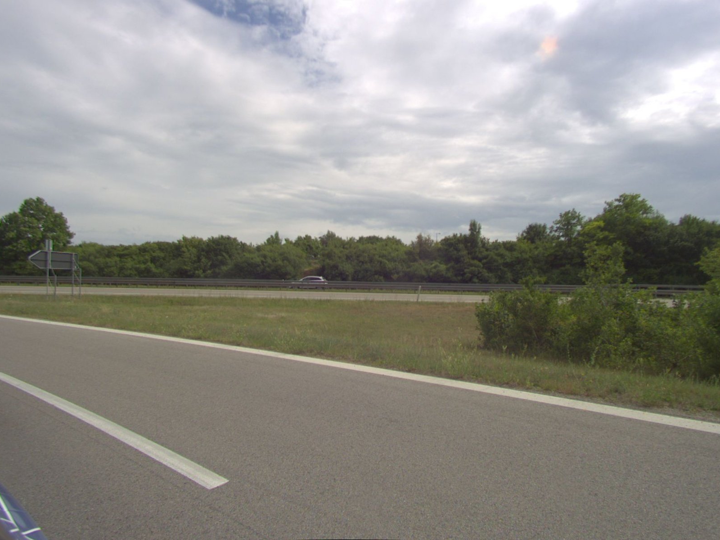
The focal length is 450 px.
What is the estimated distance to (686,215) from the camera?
2665 inches

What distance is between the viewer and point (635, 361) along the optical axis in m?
11.4

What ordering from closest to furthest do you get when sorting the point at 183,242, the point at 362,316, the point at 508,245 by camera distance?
the point at 362,316
the point at 508,245
the point at 183,242

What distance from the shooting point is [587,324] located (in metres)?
11.9

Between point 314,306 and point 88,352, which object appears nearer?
point 88,352

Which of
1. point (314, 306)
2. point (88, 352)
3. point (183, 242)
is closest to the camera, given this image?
point (88, 352)

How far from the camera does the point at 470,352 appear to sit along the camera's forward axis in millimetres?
13739

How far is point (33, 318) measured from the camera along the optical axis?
15.1 meters

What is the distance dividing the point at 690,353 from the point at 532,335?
3.80 m

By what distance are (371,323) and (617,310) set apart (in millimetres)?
10173

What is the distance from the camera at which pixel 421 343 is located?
1547 centimetres

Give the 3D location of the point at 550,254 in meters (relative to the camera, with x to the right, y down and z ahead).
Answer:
(24.49, -1.96, 58.23)

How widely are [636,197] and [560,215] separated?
29.9 ft

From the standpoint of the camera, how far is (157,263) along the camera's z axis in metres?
63.0

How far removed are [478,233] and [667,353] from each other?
1966 inches

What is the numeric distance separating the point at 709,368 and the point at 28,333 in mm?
16266

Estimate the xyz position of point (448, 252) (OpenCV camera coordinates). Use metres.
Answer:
(11.90, -2.27, 60.40)

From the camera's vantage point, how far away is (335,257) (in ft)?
200

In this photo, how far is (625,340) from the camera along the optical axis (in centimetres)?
1205

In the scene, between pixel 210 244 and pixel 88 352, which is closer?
pixel 88 352

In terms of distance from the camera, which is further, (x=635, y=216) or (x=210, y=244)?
(x=210, y=244)

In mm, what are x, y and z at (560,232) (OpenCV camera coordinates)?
(26673, -4866, 60397)

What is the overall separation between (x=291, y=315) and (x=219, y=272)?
4409 centimetres
